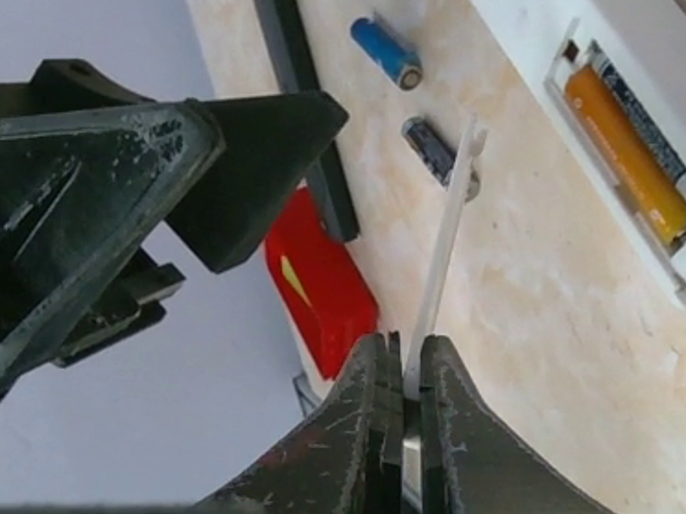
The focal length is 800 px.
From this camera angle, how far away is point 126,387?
752 millimetres

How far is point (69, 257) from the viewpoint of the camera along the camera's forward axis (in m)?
0.21

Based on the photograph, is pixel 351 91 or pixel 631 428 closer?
pixel 631 428

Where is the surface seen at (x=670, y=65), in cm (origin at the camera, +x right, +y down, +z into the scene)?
(6.4, -3.7, 14.8)

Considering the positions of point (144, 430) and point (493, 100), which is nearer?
point (493, 100)

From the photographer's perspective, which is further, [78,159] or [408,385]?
[78,159]

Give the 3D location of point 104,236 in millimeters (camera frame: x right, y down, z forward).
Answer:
(-58, -5, 204)

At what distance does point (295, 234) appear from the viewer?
470mm

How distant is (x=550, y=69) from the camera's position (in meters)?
0.18

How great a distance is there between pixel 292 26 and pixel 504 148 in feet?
0.60

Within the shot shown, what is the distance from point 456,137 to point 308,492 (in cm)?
22.0

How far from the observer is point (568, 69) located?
173 mm

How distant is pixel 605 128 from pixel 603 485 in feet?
0.49

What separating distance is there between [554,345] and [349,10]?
0.17 m

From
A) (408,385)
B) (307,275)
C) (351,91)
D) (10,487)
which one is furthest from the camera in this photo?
(10,487)

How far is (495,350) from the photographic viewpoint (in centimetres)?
31.5

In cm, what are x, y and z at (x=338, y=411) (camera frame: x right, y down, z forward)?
(0.0, 2.0, 10.3)

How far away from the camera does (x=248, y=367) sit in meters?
0.79

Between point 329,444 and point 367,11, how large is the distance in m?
0.26

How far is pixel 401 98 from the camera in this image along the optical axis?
0.32 metres

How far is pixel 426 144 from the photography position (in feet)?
0.95

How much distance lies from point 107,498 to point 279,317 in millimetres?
225

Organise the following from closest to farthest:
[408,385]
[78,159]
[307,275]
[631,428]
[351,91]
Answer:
1. [408,385]
2. [78,159]
3. [631,428]
4. [351,91]
5. [307,275]
